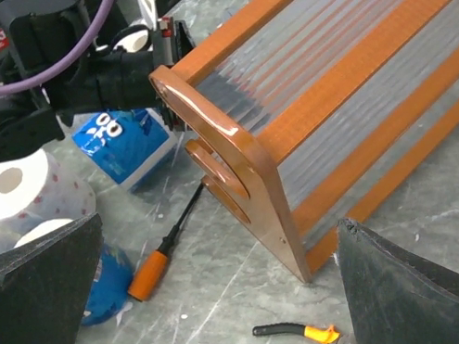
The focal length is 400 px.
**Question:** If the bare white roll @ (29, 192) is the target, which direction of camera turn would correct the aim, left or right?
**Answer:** left

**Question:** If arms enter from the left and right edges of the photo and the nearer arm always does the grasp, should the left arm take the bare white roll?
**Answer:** yes

